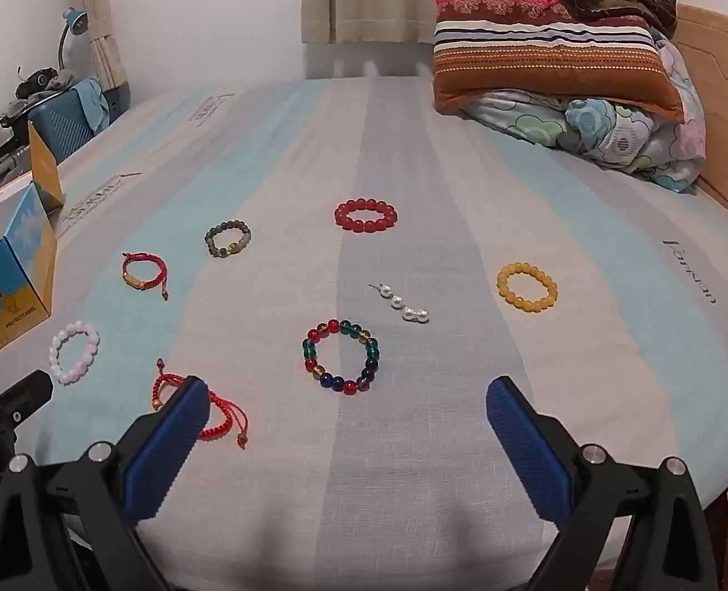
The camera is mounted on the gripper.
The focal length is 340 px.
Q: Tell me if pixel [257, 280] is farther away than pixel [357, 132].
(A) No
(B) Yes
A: (A) No
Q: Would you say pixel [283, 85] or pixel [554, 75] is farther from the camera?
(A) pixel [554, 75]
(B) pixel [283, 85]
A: (B) pixel [283, 85]
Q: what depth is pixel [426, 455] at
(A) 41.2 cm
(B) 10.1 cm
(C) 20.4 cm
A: (C) 20.4 cm
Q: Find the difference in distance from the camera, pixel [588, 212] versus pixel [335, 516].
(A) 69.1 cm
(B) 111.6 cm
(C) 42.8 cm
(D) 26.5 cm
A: (D) 26.5 cm
